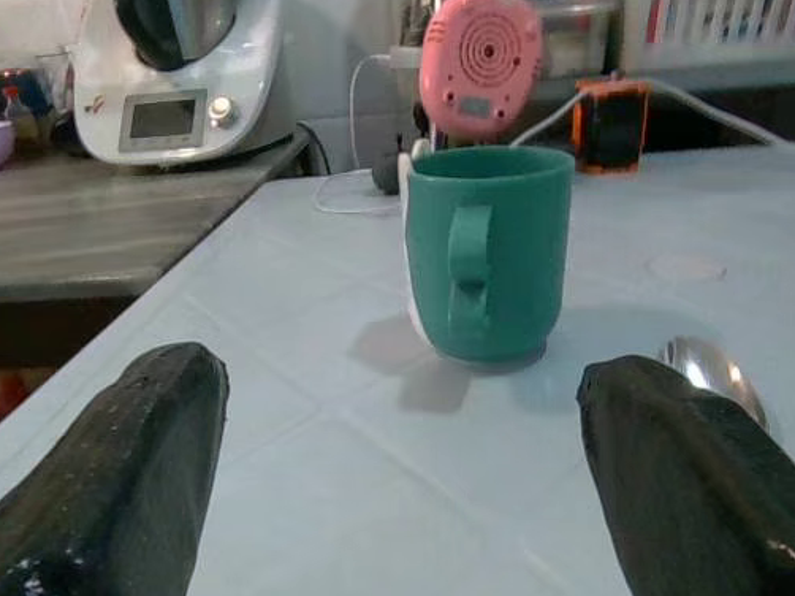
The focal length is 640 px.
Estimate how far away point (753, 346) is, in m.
0.313
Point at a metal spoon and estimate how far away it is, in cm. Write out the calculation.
Pixel: (694, 357)
Endpoints: (670, 343), (761, 403)
Size in the image = √((761 - 670)² + (403 - 343)²) = 109 px
Actual size ≈ 4.4 cm
Distance = focal length × actual size / size in the image = 640 × 4.4 / 109 = 25.8 cm
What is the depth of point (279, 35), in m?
0.854
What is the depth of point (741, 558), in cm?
6.2
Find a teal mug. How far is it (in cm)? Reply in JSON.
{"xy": [486, 236], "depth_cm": 25.1}
